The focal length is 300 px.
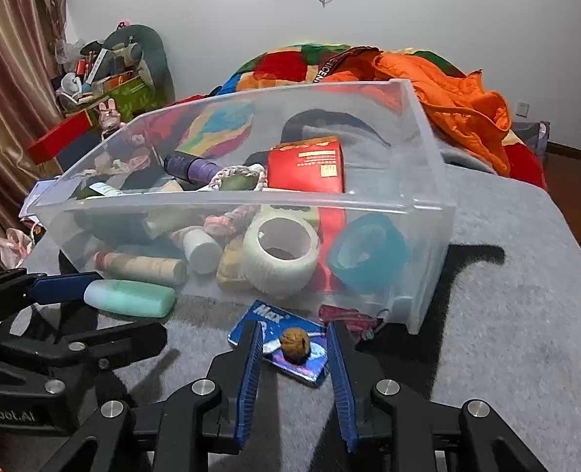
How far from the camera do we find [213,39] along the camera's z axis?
1.509m

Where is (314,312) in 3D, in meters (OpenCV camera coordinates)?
(0.012, 0.038, 0.146)

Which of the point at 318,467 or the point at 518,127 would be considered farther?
the point at 518,127

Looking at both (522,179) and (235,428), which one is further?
(522,179)

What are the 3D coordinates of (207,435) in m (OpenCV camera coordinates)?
(-0.020, 0.048, 0.059)

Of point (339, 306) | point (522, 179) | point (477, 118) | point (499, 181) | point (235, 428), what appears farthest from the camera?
point (522, 179)

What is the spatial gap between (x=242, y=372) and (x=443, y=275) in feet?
0.403

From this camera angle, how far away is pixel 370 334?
13.2cm

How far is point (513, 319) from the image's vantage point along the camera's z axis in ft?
0.399

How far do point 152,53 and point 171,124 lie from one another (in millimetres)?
1759

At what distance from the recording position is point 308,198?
0.323 ft

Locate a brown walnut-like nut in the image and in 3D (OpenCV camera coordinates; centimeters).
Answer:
(293, 344), at (0.1, 4.5, 12.1)

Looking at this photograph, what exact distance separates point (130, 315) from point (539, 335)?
9.05 inches

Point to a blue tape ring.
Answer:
[368, 253]

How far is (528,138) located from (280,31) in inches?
57.89

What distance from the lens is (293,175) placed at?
21.0cm

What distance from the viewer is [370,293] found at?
0.124 m

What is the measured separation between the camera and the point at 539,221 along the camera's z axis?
0.175m

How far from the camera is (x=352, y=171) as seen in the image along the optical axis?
24.1 cm
